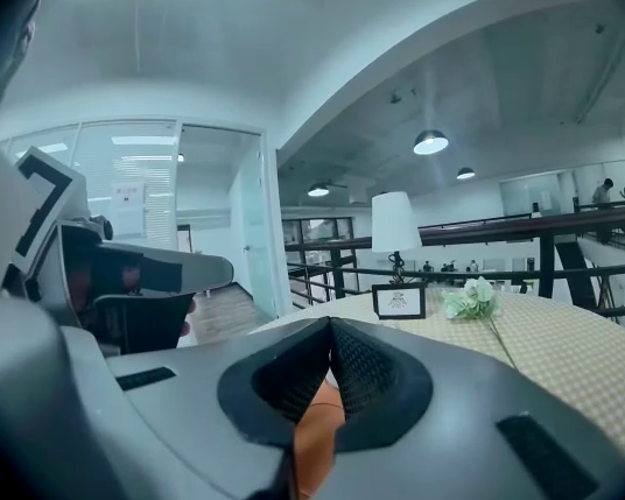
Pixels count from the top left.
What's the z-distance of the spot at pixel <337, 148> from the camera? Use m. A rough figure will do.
3.7
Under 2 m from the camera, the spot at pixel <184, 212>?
no
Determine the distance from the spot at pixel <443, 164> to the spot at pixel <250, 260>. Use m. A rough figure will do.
5.4
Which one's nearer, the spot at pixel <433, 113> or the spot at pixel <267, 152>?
spot at pixel <267, 152>
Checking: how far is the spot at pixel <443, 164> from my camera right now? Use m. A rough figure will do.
3.9
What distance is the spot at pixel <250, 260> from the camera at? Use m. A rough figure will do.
2.4
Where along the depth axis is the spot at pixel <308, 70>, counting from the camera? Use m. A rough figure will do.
1.3
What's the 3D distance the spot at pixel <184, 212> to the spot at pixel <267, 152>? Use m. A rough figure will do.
3.0
